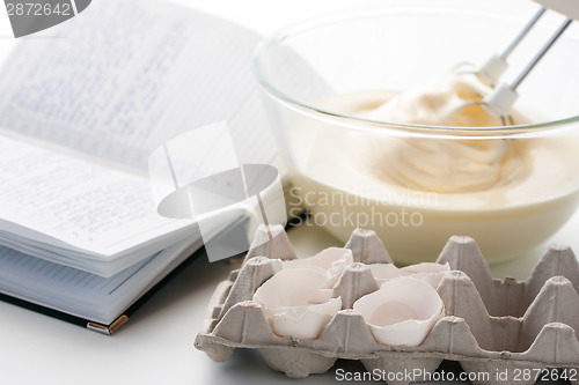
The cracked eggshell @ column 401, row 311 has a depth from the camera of 0.677 m.
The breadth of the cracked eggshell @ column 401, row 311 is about 0.043 m.
